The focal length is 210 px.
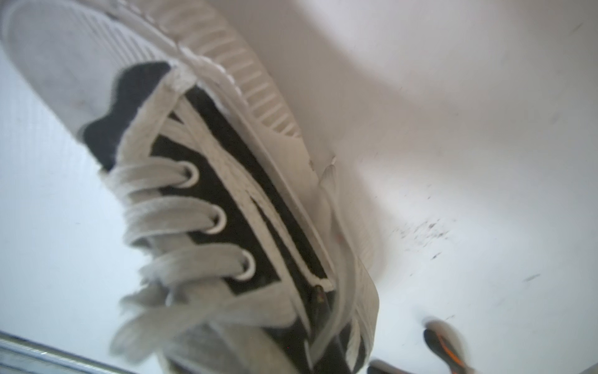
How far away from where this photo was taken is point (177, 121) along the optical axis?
72 millimetres

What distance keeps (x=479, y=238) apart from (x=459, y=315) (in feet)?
0.28

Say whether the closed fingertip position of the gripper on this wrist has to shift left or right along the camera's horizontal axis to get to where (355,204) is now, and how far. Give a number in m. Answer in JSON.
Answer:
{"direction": "right", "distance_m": 0.039}

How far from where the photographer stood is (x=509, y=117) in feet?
0.47

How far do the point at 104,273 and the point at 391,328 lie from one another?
0.27 meters

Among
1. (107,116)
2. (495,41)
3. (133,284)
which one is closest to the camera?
(107,116)

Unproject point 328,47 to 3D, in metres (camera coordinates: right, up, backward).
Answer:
(0.015, 0.074, -0.123)

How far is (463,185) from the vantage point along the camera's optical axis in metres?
0.16

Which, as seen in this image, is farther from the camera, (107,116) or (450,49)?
(450,49)

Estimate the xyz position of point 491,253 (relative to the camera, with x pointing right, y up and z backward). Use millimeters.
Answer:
(162, -56, -180)

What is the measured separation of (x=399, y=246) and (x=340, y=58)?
5.51 inches

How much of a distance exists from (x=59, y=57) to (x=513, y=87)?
22.5 cm

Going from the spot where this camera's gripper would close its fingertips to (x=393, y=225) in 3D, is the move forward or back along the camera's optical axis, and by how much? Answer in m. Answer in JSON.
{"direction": "forward", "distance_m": 0.071}

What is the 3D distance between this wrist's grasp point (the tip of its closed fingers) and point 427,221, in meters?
0.12

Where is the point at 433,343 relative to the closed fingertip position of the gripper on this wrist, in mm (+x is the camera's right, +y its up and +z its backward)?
(123, -91, -104)

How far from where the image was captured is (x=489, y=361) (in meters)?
0.23

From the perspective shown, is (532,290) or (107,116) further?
(532,290)

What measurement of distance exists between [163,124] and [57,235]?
185 millimetres

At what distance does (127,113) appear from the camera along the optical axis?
69mm

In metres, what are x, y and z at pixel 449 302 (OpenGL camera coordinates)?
(0.139, -0.105, -0.198)

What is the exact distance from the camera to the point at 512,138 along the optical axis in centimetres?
14.7

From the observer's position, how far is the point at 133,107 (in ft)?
0.23

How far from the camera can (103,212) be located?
160 mm

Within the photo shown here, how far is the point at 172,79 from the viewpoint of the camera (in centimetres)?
7.0

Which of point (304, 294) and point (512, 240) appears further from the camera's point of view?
point (512, 240)

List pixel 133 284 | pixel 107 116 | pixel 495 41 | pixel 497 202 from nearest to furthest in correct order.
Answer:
pixel 107 116 < pixel 495 41 < pixel 497 202 < pixel 133 284

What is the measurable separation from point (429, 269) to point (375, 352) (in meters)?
0.11
